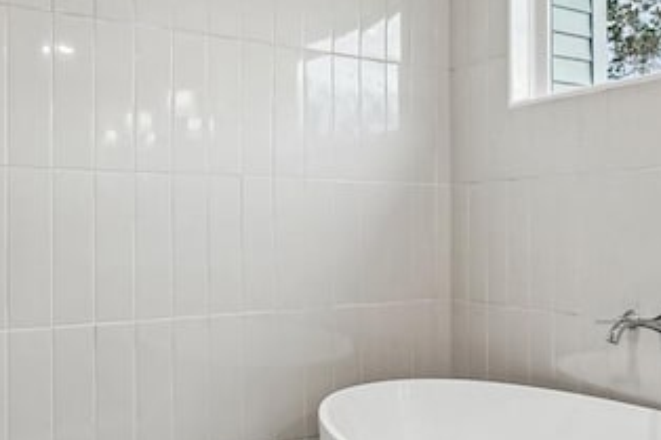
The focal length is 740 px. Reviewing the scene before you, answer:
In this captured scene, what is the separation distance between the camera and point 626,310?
208 centimetres

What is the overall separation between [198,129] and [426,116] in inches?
35.0

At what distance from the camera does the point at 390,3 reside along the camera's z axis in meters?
2.71

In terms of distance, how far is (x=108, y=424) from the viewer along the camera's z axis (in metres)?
2.19

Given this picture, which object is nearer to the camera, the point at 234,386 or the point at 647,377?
the point at 647,377

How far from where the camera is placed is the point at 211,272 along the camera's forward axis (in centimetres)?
234

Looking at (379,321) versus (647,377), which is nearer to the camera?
(647,377)

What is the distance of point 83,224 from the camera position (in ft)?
7.11

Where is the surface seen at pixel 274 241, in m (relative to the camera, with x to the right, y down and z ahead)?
(-0.17, 0.07, 2.44)

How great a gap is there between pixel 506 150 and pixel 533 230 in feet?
1.03

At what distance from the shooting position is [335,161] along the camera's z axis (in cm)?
257

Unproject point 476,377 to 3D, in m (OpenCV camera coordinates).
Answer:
(0.54, 0.59, 2.68)

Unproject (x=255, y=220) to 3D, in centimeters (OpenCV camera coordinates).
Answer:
(-23, 0, 241)

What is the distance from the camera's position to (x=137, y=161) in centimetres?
224

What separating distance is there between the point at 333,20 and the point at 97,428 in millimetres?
1498

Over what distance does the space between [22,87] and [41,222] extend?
361 mm

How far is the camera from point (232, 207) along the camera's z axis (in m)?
2.38

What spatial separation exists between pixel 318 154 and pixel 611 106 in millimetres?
966

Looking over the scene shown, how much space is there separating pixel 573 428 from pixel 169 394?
119 centimetres

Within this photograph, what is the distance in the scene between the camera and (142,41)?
225 centimetres
